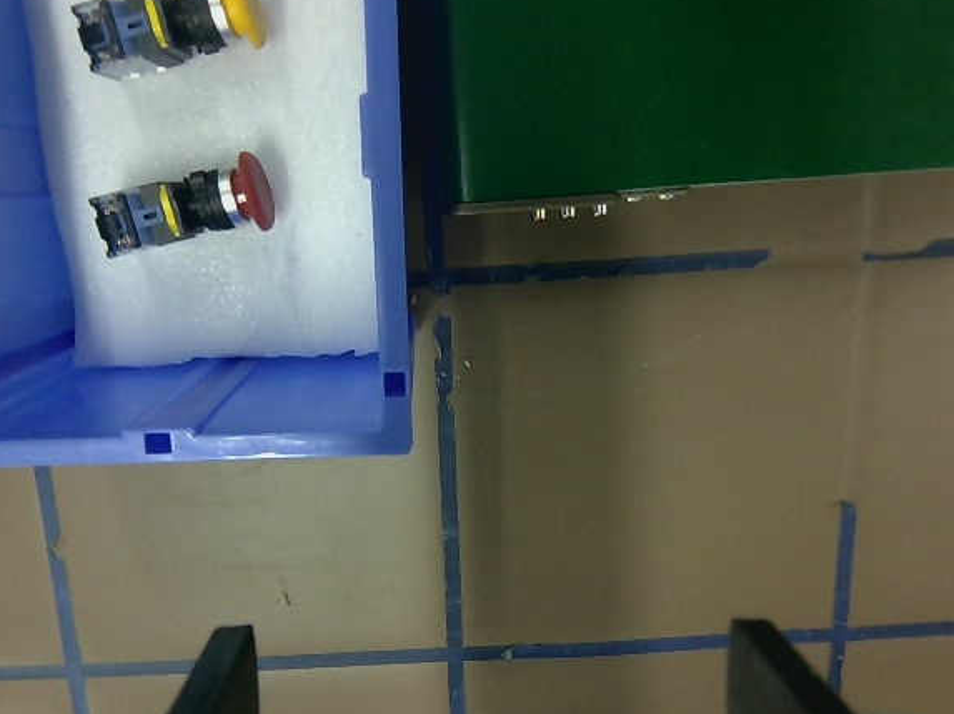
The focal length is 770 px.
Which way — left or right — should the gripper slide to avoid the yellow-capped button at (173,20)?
Right.
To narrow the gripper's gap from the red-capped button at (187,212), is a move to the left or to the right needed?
Left.
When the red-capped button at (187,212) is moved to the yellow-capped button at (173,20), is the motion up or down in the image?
Up.
